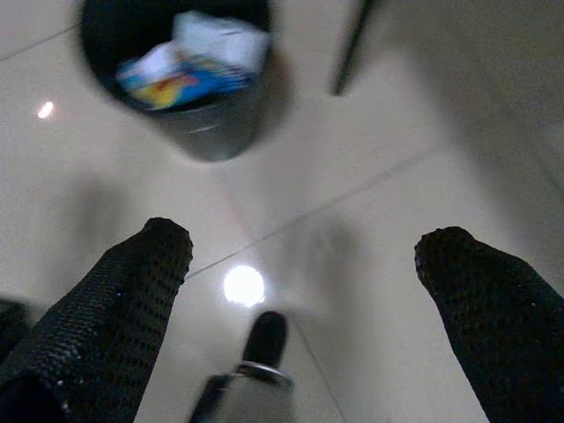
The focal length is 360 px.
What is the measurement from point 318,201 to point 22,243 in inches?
20.91

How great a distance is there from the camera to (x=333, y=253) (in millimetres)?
628

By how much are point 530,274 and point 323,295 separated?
562 mm

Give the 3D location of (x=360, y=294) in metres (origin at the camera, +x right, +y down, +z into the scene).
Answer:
(0.140, 0.149, 0.616)

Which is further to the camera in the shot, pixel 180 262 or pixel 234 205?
pixel 234 205

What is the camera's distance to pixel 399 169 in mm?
645

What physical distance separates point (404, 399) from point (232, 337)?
30.5 cm

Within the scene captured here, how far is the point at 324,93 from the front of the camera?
660 millimetres

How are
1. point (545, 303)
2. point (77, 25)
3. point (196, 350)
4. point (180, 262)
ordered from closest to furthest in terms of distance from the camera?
1. point (545, 303)
2. point (180, 262)
3. point (77, 25)
4. point (196, 350)

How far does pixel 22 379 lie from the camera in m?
0.053

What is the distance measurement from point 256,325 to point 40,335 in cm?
56.6

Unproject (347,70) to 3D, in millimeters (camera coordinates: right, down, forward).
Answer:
(120, -245, 631)

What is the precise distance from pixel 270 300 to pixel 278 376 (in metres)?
0.278

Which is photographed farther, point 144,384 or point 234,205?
point 234,205

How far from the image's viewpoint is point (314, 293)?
0.619 metres

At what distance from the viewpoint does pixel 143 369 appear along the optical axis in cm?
7.2

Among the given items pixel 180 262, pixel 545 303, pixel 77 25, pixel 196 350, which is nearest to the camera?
pixel 545 303

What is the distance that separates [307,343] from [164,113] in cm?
42.9

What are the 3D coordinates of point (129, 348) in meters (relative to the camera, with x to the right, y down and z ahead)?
(-0.028, 0.026, 0.067)

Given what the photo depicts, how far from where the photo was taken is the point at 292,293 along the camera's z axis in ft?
2.034

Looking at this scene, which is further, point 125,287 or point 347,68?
point 347,68

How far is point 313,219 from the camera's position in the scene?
2.083ft

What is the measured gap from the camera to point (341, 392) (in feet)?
1.949
